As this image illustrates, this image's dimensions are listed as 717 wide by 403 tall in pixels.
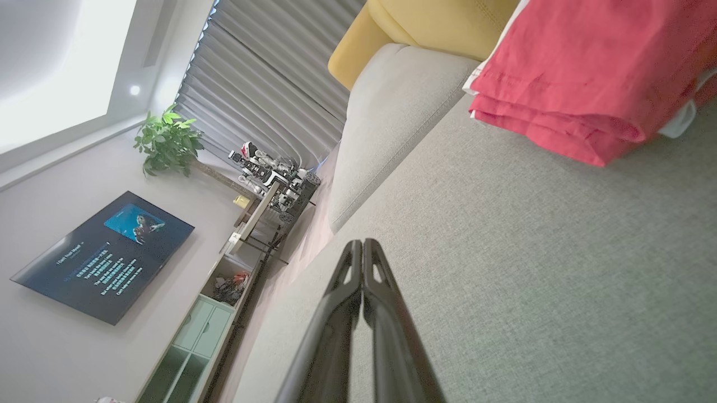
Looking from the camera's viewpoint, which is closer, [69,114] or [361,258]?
[361,258]

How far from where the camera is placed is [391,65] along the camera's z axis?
1.29 m

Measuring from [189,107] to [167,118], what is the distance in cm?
67.8

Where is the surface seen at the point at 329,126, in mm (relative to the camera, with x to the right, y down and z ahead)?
(-418, -1390, 3943)

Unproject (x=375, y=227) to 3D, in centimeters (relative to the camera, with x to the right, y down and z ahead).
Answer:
(2.3, 0.5, 38.7)

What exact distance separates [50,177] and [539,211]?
3.68 meters

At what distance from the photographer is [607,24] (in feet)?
0.49

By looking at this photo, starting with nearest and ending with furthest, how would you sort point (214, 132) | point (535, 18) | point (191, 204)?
point (535, 18)
point (191, 204)
point (214, 132)

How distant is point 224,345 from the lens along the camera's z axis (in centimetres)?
221.0

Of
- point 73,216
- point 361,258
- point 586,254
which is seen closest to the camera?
point 361,258

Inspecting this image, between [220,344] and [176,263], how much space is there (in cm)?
106.2

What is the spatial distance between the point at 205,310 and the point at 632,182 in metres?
2.59

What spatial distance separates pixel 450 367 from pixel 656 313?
0.387 ft

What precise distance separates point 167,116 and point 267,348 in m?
3.78

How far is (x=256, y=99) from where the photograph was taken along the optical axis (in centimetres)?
374.6

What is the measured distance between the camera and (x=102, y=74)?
2.55m

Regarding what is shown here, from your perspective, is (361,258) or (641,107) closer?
(361,258)

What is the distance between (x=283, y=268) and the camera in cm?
248.0

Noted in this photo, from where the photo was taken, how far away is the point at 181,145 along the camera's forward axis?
3.30 meters

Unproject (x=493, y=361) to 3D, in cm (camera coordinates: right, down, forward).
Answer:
(8.5, 8.7, 17.2)

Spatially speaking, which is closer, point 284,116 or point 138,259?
point 138,259

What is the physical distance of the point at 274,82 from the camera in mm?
3626

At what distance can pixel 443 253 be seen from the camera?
24.5 centimetres
